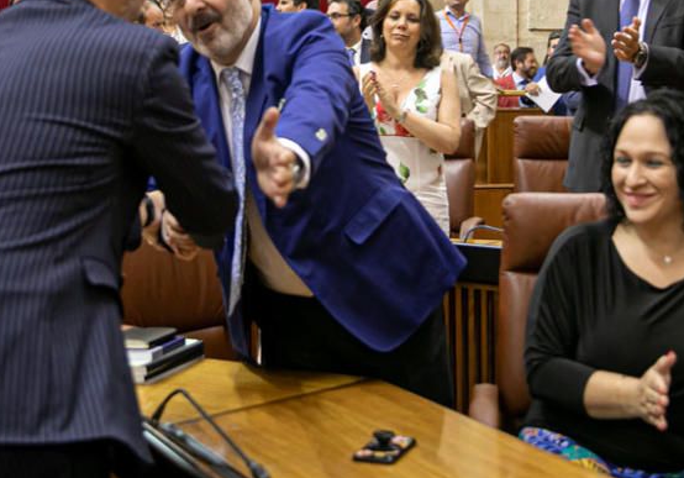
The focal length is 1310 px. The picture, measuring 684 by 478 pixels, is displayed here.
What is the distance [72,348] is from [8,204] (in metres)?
0.20

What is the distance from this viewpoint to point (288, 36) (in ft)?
7.82

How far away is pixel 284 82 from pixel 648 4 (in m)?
1.53

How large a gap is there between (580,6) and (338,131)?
5.37 ft

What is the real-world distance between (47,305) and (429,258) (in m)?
1.01

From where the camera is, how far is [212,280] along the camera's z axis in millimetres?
3393

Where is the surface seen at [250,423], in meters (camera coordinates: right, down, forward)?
(-0.15, 0.31, 2.25)

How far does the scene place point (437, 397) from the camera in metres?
2.66

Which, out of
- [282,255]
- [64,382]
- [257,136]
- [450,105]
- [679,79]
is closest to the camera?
[64,382]

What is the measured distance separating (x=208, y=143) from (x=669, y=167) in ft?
3.42

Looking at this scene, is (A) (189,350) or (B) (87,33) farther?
(A) (189,350)

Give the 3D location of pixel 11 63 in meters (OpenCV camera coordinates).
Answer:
(-0.43, -0.23, 1.71)

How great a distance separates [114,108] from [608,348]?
116cm

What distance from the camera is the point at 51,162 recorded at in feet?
5.47

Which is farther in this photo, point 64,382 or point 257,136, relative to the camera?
point 257,136

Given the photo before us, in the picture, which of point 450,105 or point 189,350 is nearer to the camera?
point 189,350

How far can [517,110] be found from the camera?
8352 mm

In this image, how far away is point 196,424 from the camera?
7.29 ft

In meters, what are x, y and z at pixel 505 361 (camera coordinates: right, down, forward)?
(0.37, 0.28, 2.99)

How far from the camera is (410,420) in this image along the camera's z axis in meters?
2.25

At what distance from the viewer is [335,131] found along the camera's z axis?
2.21 metres

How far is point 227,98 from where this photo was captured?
242cm

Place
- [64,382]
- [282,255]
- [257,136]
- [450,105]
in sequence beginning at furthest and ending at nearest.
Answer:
1. [450,105]
2. [282,255]
3. [257,136]
4. [64,382]
